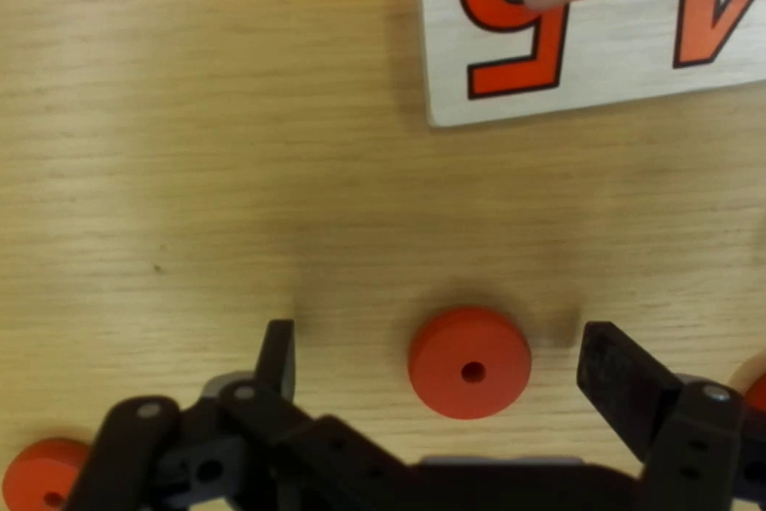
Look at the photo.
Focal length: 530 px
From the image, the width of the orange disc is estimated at 37 mm.
